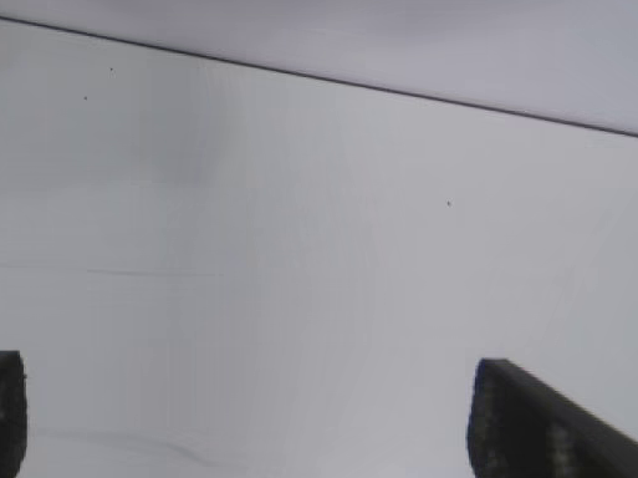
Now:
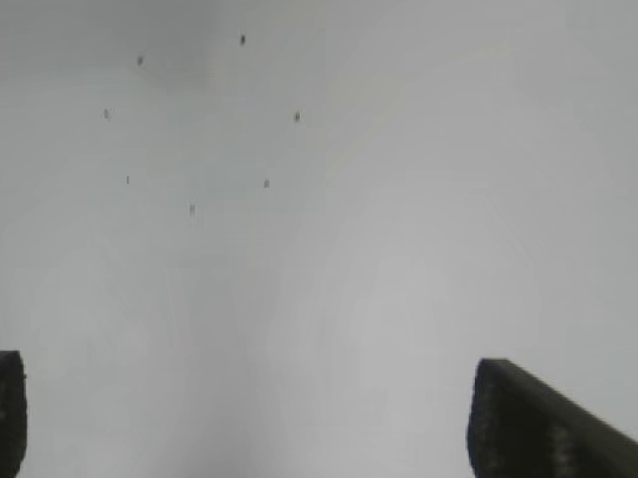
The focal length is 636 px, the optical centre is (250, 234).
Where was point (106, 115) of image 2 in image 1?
out of view
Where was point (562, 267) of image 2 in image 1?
out of view
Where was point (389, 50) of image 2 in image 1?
out of view
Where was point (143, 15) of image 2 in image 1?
out of view
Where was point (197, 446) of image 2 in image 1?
out of view
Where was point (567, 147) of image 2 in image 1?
out of view
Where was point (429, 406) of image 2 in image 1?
out of view
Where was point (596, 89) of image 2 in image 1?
out of view
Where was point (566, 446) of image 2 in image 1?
on the gripper
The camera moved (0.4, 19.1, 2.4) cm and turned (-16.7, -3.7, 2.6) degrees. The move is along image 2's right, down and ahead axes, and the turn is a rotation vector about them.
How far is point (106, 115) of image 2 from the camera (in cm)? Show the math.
Same point in image 1: out of view, so can't triangulate
Depth by eye ≈ 29.0 cm
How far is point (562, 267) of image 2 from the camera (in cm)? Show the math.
Same point in image 1: out of view, so can't triangulate
Depth by eye ≈ 30.9 cm
